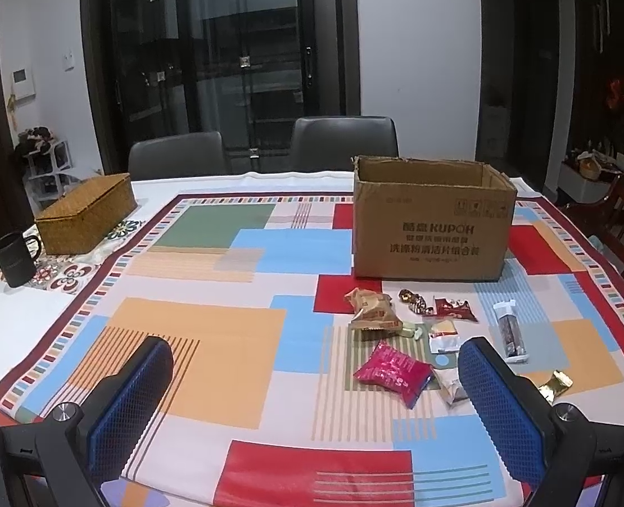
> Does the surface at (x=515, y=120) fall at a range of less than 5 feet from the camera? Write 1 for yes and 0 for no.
0
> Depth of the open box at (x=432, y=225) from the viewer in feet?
Close to 1.5 feet.
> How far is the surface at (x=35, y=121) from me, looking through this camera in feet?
The depth is 5.5 feet.
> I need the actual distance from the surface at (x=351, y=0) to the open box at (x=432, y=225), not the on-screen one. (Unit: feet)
approx 4.4 feet
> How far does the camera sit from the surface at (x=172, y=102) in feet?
Its depth is about 5.6 feet.
